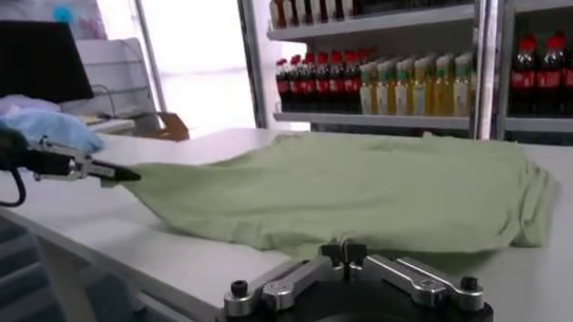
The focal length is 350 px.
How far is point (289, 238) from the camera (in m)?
0.390
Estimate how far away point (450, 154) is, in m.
0.634
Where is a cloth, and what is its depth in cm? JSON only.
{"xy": [312, 173], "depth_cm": 60.9}
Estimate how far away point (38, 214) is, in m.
0.564
